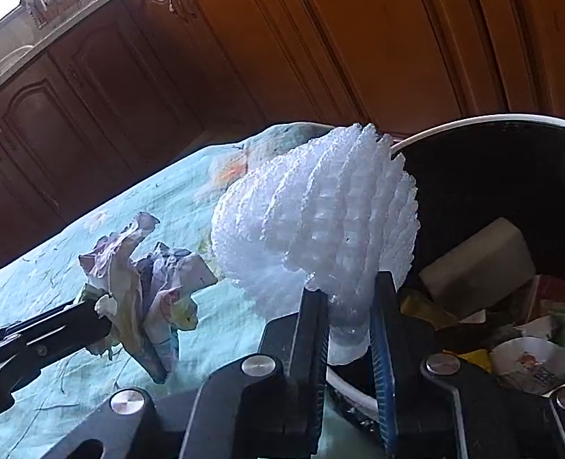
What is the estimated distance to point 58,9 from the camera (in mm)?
1583

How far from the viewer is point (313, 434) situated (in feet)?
0.229

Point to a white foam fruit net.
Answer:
[327, 222]

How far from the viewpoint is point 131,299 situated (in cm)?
18.1

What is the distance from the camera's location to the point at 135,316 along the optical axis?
0.602ft

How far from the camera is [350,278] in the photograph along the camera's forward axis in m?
0.118

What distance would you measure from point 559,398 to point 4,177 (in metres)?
1.745

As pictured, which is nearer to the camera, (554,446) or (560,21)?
(554,446)

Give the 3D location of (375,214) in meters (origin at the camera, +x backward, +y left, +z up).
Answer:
(-0.120, -0.026, 0.004)

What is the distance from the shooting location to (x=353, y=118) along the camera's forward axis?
1026 mm

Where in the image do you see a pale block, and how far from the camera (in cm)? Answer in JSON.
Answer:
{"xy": [477, 258], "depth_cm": 28.5}

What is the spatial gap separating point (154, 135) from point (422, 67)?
1227 millimetres

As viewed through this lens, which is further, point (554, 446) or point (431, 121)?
point (431, 121)

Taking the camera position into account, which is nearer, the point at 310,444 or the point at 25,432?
the point at 310,444

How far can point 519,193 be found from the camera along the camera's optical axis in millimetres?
270

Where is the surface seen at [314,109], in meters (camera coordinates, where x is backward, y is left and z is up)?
(-1.120, -0.083, 0.321)

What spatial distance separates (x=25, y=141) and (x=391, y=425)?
169.9 centimetres

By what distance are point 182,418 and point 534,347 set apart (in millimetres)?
206

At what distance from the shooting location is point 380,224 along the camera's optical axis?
0.395 ft
